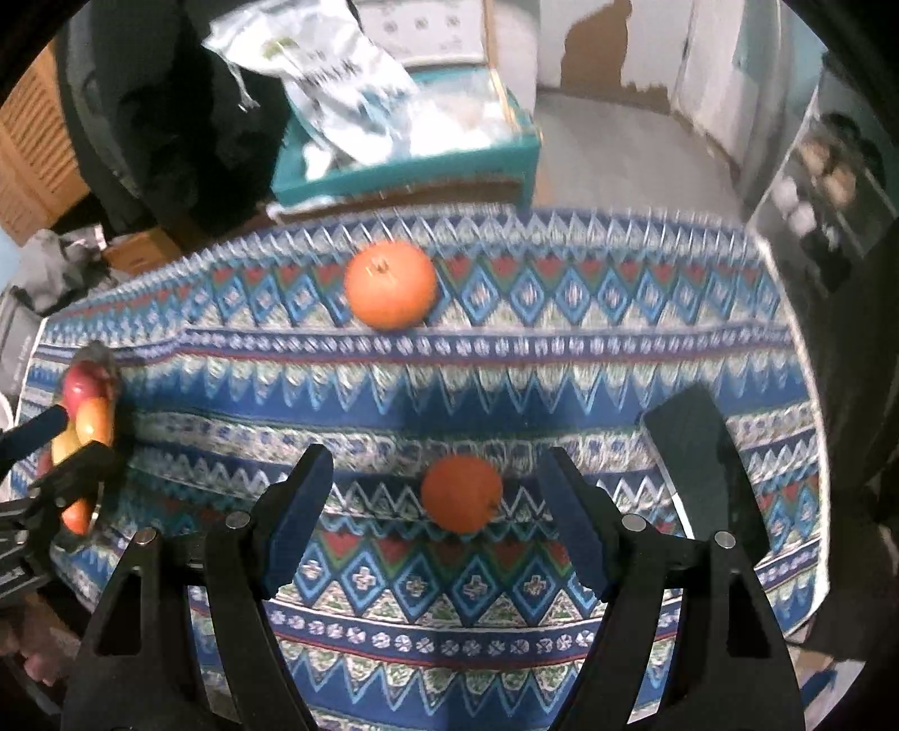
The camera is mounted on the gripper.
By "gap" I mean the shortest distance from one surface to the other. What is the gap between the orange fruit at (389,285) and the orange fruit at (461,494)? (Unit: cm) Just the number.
9

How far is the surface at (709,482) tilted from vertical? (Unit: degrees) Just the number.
85

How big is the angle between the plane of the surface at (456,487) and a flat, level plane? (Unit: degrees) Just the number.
13

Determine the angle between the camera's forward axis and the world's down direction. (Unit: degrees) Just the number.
23

